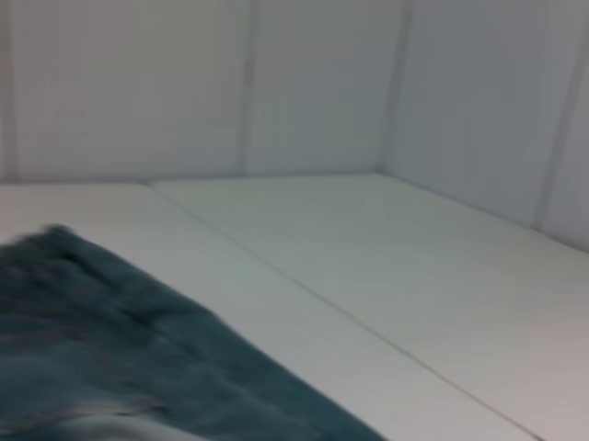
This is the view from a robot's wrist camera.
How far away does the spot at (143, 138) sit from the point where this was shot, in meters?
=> 0.886 meters
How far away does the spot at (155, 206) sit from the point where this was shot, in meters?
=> 0.816 meters
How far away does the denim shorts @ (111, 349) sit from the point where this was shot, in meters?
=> 0.434 meters
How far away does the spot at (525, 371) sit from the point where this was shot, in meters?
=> 0.516 meters
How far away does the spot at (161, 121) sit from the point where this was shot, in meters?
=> 0.890 meters
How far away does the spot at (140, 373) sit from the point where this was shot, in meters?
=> 0.409 meters
